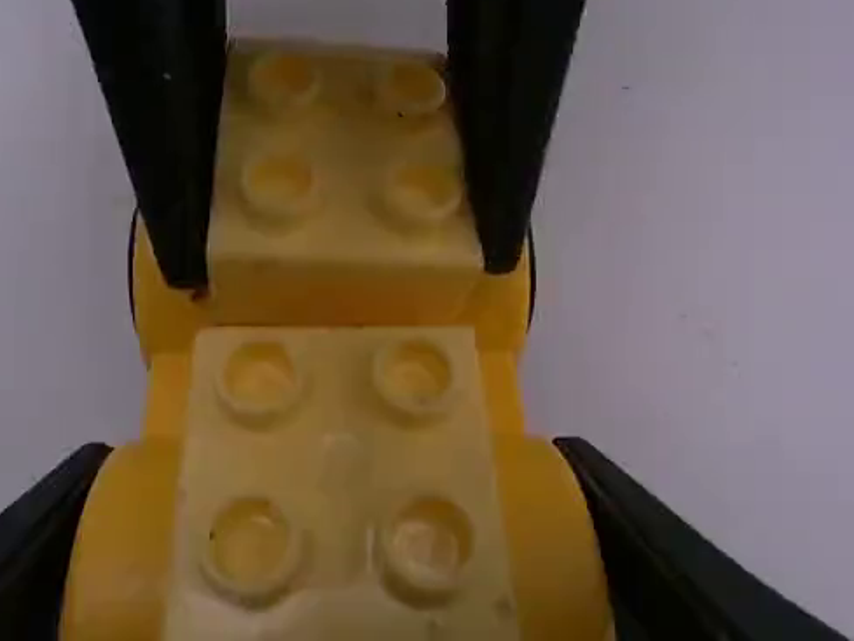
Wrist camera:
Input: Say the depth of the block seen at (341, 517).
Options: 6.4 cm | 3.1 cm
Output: 6.4 cm
